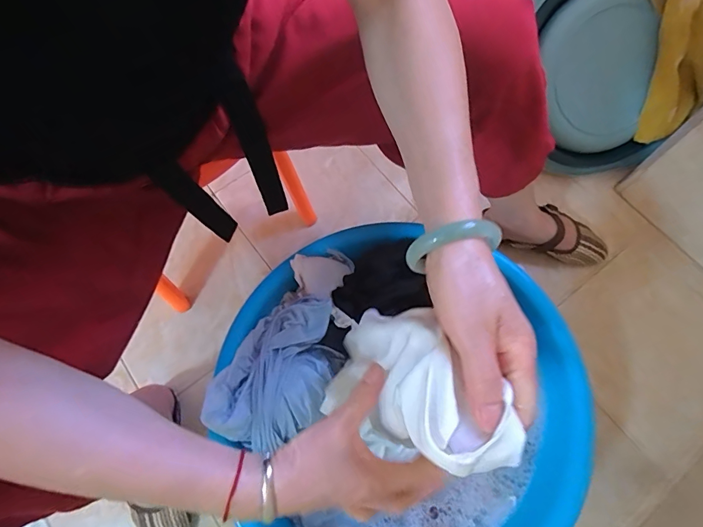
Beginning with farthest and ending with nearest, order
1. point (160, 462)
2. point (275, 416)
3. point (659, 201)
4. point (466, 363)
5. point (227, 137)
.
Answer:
point (659, 201), point (275, 416), point (227, 137), point (160, 462), point (466, 363)

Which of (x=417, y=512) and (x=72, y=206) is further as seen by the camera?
(x=417, y=512)

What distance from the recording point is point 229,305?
2.588 ft

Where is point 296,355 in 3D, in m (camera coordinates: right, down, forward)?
(-0.074, 0.124, 0.567)

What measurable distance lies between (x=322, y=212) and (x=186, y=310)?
0.315 meters

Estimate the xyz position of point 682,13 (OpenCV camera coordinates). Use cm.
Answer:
(54.2, -40.9, 66.2)

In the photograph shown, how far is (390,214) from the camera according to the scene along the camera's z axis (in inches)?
33.18

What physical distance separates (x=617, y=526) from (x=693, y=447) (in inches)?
7.22

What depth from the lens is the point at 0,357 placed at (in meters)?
0.279

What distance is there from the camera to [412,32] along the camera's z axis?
304 millimetres

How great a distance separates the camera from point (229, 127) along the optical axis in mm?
471

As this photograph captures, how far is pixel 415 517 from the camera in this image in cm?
57.3

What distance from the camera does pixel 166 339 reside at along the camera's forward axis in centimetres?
76.5

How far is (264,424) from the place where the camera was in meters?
0.531

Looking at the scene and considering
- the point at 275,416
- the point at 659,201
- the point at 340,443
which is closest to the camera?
the point at 340,443

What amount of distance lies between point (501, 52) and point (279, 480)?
444 mm

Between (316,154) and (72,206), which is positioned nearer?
(72,206)

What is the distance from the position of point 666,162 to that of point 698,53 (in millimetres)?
196

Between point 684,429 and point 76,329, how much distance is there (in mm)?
887

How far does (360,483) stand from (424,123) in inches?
10.57

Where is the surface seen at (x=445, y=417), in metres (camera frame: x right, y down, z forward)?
(0.056, 0.091, 0.244)

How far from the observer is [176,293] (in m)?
0.771
